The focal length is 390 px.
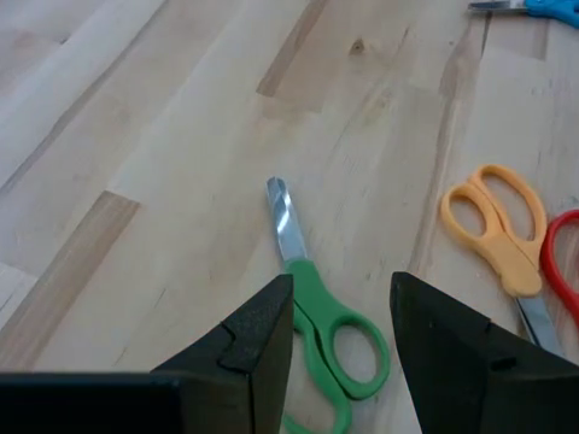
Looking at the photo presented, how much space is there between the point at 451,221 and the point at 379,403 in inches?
3.86

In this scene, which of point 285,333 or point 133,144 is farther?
point 133,144

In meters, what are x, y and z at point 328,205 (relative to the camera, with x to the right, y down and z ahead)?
(0.022, -0.006, 0.213)

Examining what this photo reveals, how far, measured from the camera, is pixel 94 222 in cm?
20.5

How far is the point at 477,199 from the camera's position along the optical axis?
0.693ft

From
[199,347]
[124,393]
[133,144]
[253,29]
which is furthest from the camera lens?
[253,29]

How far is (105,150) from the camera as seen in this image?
8.94 inches

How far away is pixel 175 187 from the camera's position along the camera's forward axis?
0.709ft

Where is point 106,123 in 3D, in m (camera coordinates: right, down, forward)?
(-0.108, -0.055, 0.236)

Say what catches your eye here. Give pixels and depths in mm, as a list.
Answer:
- green scissors (322, 326): 176 mm

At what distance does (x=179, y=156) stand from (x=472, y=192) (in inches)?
6.55

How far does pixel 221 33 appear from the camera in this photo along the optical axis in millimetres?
276

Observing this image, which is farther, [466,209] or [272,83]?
[272,83]

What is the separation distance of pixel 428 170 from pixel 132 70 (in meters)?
0.20

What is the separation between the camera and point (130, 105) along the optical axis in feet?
0.80

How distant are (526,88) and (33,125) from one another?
0.31 m

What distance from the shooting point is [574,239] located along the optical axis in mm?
204

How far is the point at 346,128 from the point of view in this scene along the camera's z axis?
23.8cm
